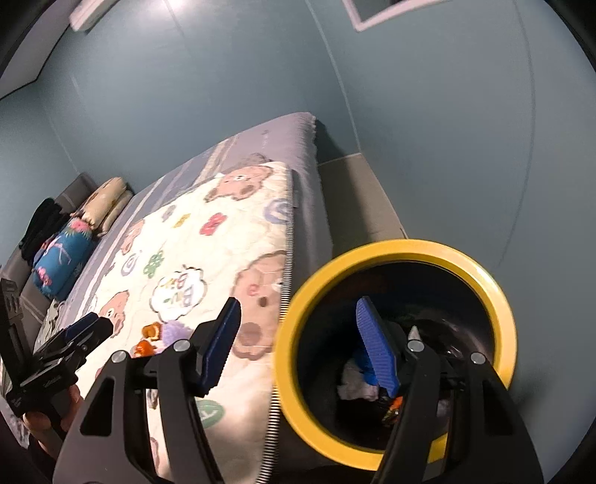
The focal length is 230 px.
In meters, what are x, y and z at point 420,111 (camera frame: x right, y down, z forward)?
(0.285, -0.305, 0.418)

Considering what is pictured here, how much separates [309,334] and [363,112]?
113.2 centimetres

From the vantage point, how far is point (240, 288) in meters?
0.367

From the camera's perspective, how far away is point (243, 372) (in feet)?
0.844

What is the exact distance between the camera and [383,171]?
1.067m

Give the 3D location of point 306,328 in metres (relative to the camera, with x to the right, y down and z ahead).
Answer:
(0.008, 0.106, 0.268)

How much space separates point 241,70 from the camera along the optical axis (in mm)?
1204

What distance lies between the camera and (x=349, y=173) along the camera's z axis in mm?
1491

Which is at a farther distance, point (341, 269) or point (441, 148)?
point (441, 148)

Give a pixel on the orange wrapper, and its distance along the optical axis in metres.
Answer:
(147, 344), 0.343 metres

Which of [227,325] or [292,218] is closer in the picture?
[227,325]

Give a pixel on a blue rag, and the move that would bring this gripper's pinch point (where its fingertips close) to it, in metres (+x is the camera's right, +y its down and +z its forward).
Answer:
(363,367), offset (0.108, 0.176, 0.206)

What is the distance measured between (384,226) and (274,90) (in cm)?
116.5

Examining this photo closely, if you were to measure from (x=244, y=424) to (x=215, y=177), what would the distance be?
0.745 m

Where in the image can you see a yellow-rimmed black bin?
(499, 290)

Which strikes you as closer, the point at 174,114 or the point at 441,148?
the point at 441,148

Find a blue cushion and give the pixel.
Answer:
[60, 261]

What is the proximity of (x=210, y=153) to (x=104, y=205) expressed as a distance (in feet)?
3.499

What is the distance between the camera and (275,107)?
55.64 inches

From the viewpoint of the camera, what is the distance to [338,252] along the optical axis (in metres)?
1.058

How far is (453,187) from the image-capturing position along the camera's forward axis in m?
0.398
